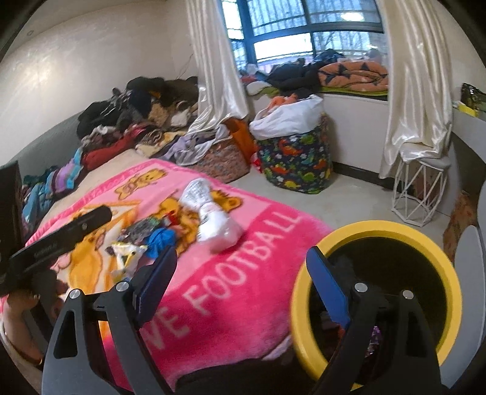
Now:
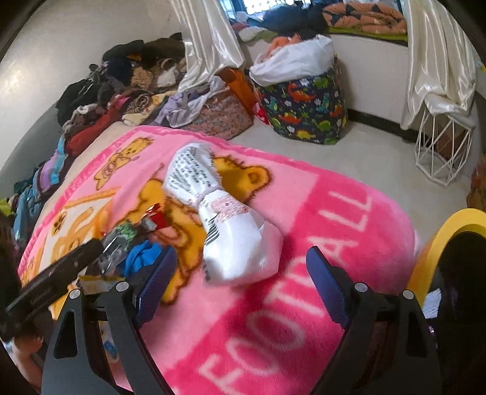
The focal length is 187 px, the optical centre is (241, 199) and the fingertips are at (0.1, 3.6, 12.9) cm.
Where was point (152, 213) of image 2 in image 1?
[169, 215]
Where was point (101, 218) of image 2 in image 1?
[129, 215]
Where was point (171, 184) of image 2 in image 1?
[186, 198]
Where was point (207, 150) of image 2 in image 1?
[208, 184]
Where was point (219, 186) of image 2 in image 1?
[211, 200]
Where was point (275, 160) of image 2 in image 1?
[247, 195]
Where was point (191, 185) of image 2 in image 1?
[198, 198]
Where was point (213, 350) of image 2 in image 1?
[194, 283]
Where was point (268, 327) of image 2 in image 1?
[227, 271]
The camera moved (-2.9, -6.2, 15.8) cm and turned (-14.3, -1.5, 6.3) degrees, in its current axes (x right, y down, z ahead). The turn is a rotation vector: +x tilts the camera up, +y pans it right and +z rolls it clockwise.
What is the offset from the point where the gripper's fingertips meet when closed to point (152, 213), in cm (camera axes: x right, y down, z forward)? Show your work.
Same point in image 1: (169, 215)
Lens distortion: small
Corrected for the turn = (169, 215) rotated by (14.3, 1.5, -6.3) degrees = (174, 176)
Parallax in y = 176 - 213 = -37 px
Pixels from centre = 176 - 199 = -23 px
Depth = (focal length · move down - pixels from centre · move ahead) / parallax = (187 · (-6.2) - (-23) · 15.8) / (-37) = (-1159.4 - (-363.4)) / (-37) = -796 / (-37) = 21.5 cm
Right of the camera ≈ -11.2 cm
Down from the camera ≈ 1.8 cm
From the fingertips = (right, down, depth) - fingertips = (-11.2, 1.8, 21.5) - (0.1, 3.6, 12.9) = (-11.3, -1.8, 8.6) cm
Would the fingertips close on that exact spot? no
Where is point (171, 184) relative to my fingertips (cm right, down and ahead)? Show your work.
Same point in image 1: (186, 198)
Lens distortion: small
Corrected for the turn = (186, 198) rotated by (14.3, 1.5, -6.3) degrees = (187, 157)
Parallax in y = 157 - 184 = -27 px
Pixels from centre = 157 - 199 = -42 px
Depth = (focal length · move down - pixels from centre · move ahead) / parallax = (187 · (-6.2) - (-42) · 15.8) / (-27) = (-1159.4 - (-663.6)) / (-27) = -495.8 / (-27) = 18.4 cm
Right of the camera ≈ -7.3 cm
Down from the camera ≈ -1.5 cm
From the fingertips = (right, down, depth) - fingertips = (-7.3, -1.5, 18.4) - (0.1, 3.6, 12.9) = (-7.4, -5.1, 5.5) cm
Would the fingertips close on that exact spot? no
